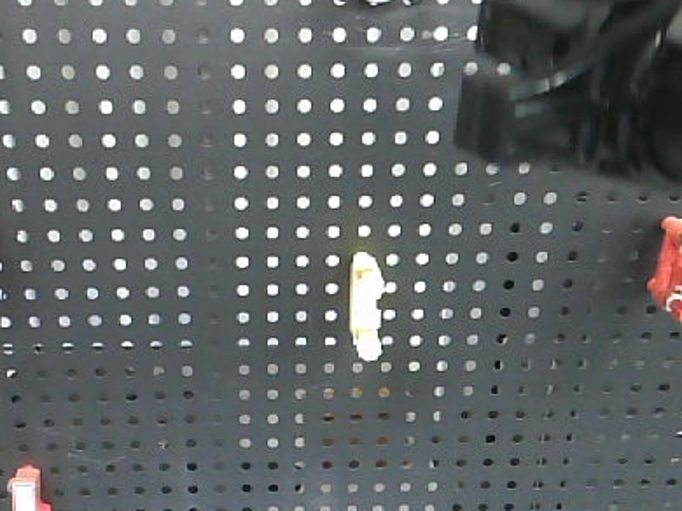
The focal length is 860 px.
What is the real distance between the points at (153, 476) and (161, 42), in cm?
23.8
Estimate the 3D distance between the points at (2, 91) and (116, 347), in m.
0.139
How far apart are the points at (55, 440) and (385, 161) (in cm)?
23.8
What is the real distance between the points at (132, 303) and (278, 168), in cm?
10.5
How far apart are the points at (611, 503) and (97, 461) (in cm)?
30.9
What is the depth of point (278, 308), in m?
0.461
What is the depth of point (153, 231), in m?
0.438
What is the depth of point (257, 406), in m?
0.490
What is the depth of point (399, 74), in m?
0.410
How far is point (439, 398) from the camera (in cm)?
48.6
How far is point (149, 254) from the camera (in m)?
0.445
